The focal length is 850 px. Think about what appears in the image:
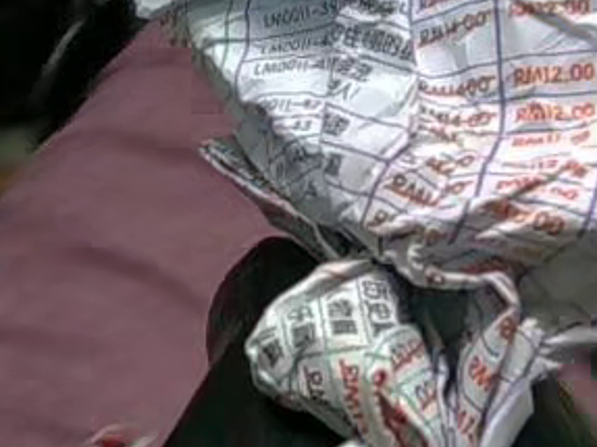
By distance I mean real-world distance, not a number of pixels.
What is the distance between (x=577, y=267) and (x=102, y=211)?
55.7cm

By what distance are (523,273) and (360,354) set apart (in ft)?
0.050

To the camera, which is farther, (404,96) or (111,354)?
(111,354)

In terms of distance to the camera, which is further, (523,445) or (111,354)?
(111,354)

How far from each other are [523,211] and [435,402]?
0.052 feet

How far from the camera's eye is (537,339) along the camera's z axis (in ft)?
0.217

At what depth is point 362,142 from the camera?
7.4cm

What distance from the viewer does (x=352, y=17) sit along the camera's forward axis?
0.079m

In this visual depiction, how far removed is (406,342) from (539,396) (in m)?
0.014

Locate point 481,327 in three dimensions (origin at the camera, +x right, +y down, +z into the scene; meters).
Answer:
(0.014, 0.008, 0.065)

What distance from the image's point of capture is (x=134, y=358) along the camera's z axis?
489 mm

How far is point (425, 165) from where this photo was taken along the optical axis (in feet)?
0.230

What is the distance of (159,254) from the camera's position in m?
0.564

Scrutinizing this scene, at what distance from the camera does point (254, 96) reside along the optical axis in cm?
8.1

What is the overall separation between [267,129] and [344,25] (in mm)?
12

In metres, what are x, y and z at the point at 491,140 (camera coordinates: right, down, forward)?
(0.016, -0.007, 0.070)

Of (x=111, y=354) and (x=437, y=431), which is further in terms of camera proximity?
(x=111, y=354)

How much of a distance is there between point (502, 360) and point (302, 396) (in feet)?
0.049

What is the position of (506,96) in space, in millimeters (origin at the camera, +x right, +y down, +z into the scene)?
(17, -11, 72)

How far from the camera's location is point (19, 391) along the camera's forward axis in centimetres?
47.4

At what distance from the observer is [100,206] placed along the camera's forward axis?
60.5 cm
